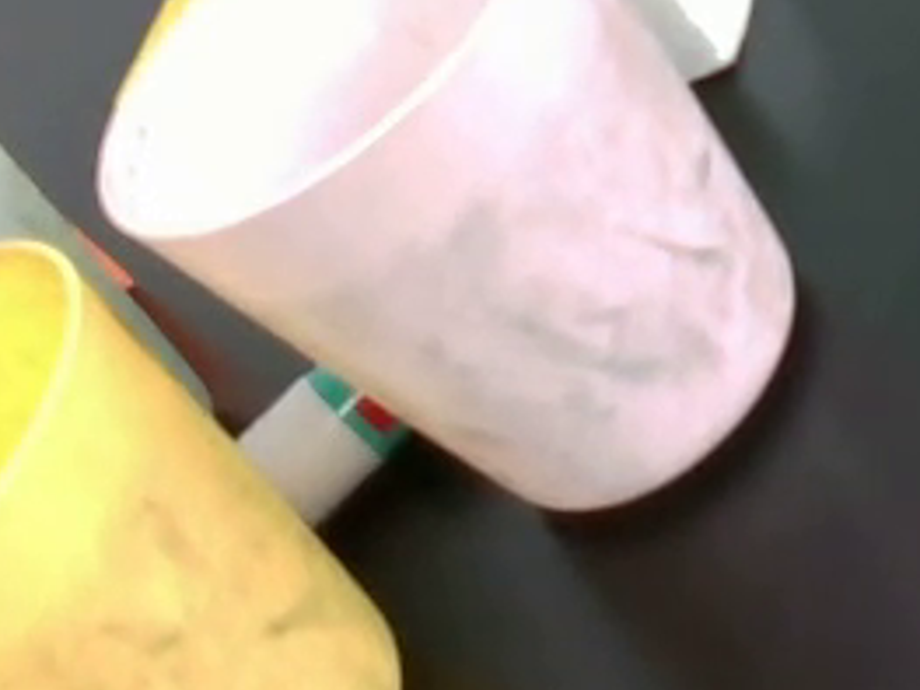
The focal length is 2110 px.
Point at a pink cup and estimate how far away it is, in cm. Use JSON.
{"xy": [473, 197], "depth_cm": 23.5}
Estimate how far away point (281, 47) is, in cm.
27.9
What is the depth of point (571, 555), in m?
0.278
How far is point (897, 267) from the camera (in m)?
0.282
